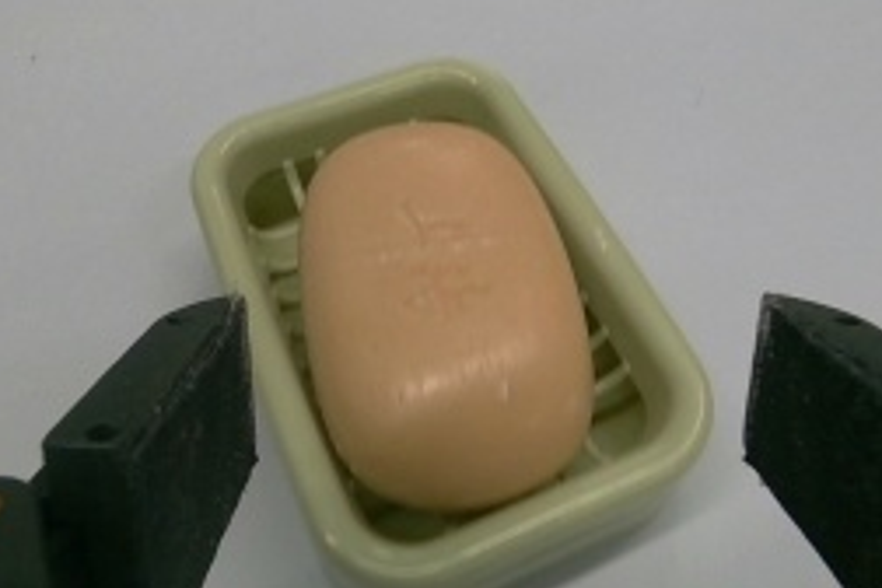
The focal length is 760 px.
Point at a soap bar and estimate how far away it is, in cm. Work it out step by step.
Position in the image: (449, 341)
Edges: (310, 332), (577, 299)
Apparent span = sqrt((577 - 310)^2 + (332 - 299)^2) = 269 px
True span ≈ 5.4 cm
Distance from the camera = focal length * true span / apparent span = 760 * 5.4 / 269 = 15.3 cm
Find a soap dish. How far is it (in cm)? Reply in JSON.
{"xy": [418, 561], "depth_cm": 13.4}
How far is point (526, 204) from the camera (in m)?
0.16
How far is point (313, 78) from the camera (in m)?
0.24
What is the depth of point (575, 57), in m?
0.24
